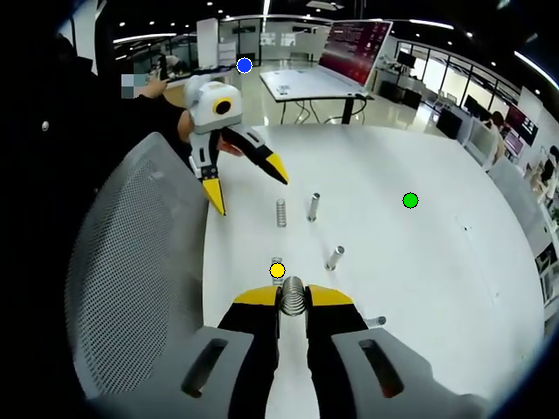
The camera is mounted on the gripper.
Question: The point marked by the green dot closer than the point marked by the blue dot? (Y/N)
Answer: Y

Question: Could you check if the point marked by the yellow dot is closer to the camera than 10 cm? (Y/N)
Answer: N

